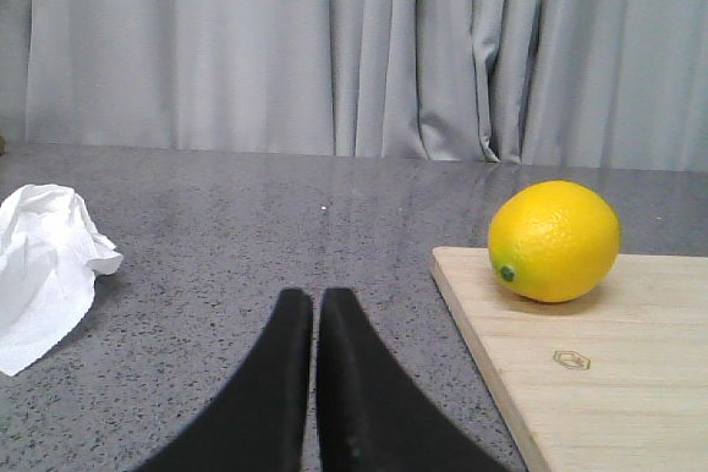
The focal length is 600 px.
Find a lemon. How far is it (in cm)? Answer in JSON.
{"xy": [554, 236], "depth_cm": 33.0}
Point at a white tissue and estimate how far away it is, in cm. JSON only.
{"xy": [27, 270], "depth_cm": 35.0}
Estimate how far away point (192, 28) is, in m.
0.722
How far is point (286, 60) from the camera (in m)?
0.727
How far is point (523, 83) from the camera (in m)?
0.725
